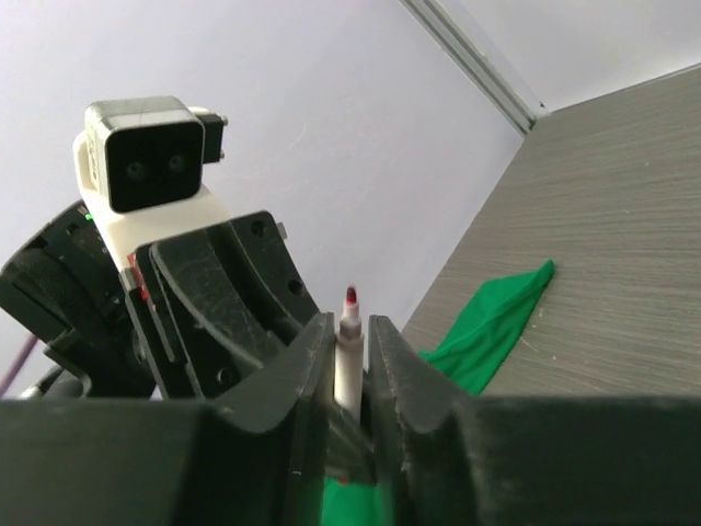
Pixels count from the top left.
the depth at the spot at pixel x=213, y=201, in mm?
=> 228 mm
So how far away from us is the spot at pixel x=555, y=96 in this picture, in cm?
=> 79.3 cm
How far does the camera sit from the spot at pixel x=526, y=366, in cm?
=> 48.9 cm
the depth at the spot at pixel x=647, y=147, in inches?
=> 21.7 in
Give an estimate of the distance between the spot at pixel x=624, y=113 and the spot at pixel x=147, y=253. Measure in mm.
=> 656 mm
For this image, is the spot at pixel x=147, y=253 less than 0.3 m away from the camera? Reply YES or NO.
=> YES
